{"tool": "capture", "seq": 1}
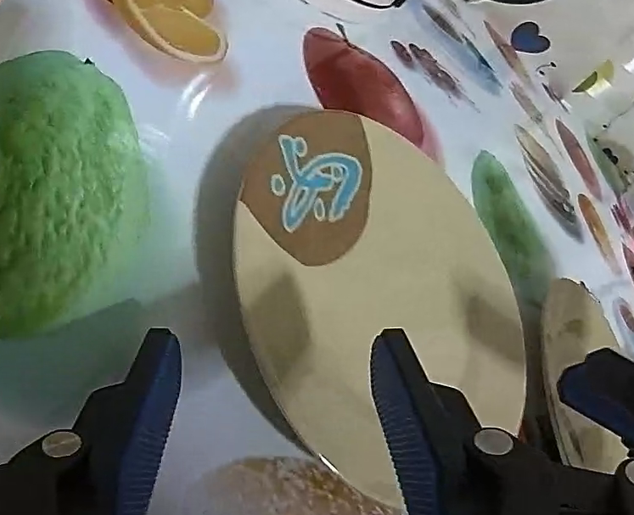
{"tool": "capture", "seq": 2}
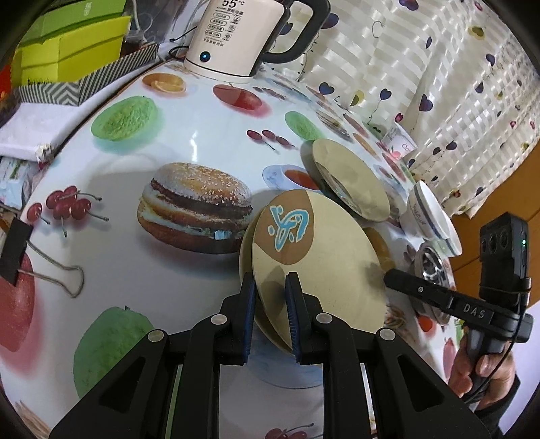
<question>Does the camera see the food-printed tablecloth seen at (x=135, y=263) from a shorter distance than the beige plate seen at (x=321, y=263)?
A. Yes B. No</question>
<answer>A.</answer>
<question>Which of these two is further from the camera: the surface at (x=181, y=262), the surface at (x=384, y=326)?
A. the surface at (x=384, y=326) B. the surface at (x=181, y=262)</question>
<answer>A.</answer>
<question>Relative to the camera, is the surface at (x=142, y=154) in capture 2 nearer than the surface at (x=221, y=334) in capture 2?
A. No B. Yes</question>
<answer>A.</answer>
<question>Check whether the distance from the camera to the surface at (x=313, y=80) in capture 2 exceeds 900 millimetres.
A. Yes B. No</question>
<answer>B.</answer>
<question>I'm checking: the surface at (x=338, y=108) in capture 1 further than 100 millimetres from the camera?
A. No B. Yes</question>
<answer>B.</answer>
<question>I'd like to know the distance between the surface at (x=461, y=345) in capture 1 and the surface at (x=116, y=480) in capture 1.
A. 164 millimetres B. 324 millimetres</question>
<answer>A.</answer>
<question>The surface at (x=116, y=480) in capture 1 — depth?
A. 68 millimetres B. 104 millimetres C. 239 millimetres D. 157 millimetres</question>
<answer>A.</answer>
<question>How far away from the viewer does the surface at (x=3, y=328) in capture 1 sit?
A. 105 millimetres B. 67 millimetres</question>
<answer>A.</answer>
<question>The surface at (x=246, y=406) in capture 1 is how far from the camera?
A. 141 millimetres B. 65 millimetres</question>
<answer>A.</answer>
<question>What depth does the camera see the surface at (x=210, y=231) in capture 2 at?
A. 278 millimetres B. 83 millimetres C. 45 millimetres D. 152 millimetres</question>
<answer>D.</answer>
